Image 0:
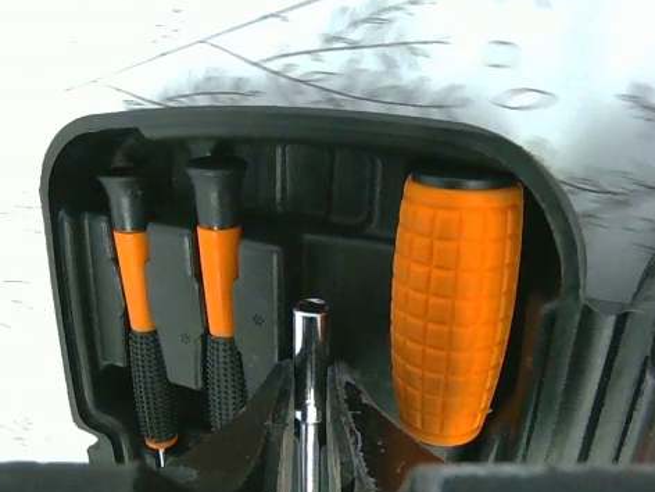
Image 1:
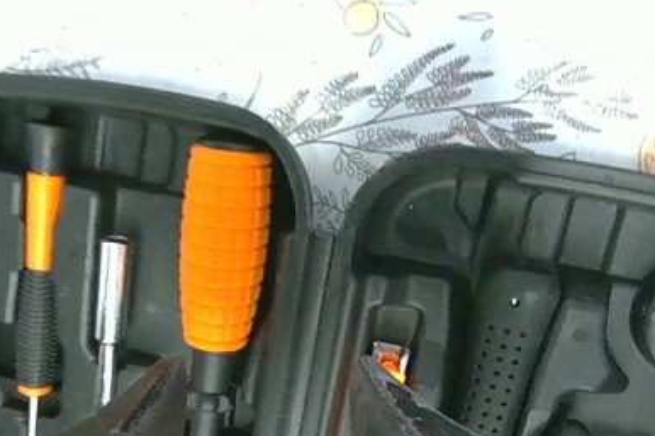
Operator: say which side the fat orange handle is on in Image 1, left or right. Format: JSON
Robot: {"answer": "left"}
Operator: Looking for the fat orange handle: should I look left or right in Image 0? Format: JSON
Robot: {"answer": "right"}
